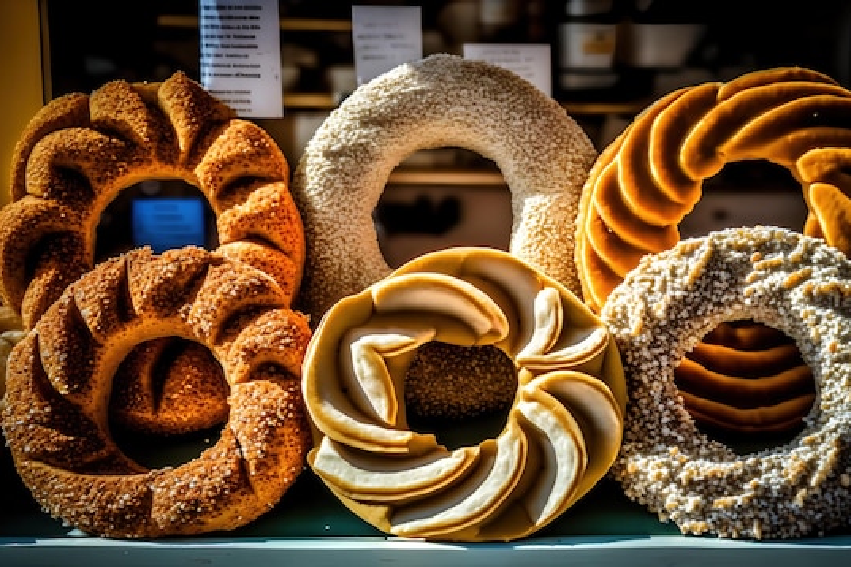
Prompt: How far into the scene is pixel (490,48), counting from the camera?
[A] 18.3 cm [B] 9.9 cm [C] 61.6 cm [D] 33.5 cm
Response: [C] 61.6 cm

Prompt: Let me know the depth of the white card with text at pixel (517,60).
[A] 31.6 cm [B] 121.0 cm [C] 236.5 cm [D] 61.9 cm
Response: [D] 61.9 cm

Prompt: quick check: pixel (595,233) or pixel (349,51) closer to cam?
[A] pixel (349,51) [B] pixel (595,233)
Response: [B] pixel (595,233)

